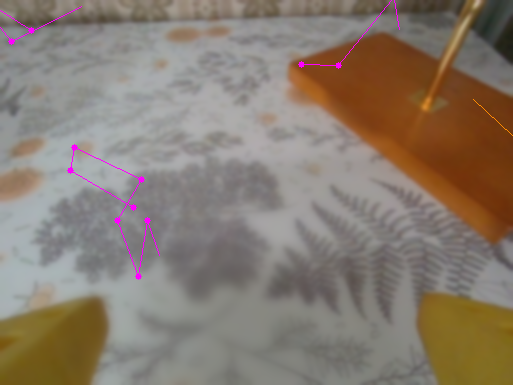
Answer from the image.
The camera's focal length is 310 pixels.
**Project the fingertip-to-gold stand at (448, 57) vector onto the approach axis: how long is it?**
0.166 meters

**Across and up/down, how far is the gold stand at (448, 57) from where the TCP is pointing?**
right by 0.133 meters, then up by 0.066 meters

